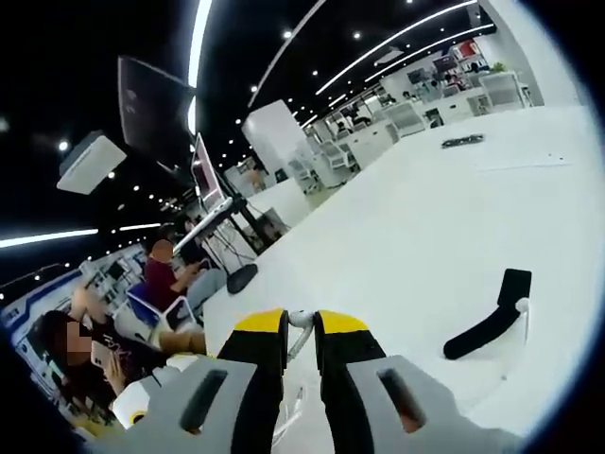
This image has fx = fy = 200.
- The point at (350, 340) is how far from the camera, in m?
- 0.077 meters.
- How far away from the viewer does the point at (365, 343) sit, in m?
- 0.072 meters.
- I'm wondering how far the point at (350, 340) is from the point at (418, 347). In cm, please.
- 11.7 centimeters.
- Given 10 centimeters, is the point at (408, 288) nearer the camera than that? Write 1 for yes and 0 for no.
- 0
